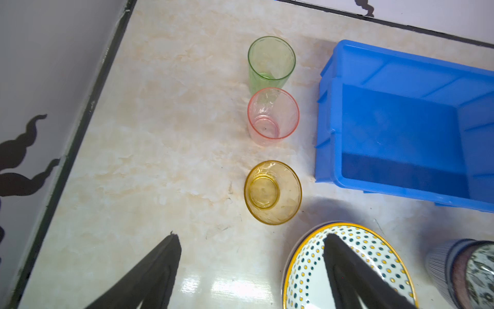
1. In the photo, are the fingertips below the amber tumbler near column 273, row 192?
yes
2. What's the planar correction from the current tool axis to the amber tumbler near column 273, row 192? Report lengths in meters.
right: 0.049 / down: 0.132
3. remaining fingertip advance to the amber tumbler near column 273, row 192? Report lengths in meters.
0.200
